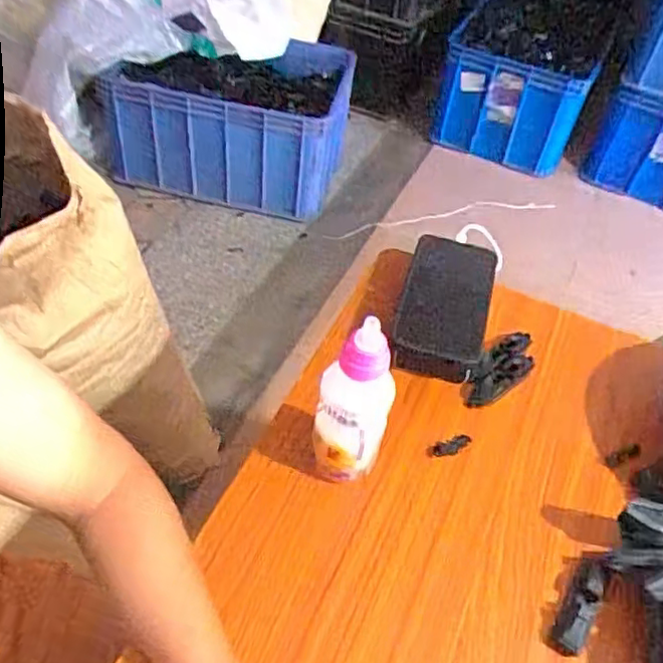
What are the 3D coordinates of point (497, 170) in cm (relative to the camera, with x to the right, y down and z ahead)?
(55.6, -53.9, 216.9)

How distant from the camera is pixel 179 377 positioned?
3.386 ft

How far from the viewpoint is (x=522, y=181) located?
2082 mm

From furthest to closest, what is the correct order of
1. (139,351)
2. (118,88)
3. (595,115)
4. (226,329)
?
(595,115)
(118,88)
(226,329)
(139,351)

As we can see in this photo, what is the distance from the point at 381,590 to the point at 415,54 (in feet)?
6.866

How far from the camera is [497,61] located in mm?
1955

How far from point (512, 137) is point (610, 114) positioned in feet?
1.004

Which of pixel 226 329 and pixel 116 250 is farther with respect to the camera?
pixel 226 329

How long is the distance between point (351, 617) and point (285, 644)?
0.159 ft

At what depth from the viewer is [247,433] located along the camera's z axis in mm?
1304

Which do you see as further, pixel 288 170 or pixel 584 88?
pixel 584 88

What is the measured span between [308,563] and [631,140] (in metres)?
2.090

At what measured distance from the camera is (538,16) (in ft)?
6.453

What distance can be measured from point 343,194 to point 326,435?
1519mm

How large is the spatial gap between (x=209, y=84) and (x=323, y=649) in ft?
5.107

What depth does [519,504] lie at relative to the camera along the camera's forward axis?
0.516 m

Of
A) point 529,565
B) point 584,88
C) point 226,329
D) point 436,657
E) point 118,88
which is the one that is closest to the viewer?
point 436,657

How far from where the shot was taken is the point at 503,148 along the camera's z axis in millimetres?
2278

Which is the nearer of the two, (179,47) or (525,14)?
(179,47)

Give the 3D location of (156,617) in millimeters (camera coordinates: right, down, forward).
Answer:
(-105, 171, 389)

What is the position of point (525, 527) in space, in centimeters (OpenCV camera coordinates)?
(15.1, 15.3, 50.6)

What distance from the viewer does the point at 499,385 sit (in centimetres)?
58.0

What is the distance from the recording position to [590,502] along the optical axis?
52.0 cm
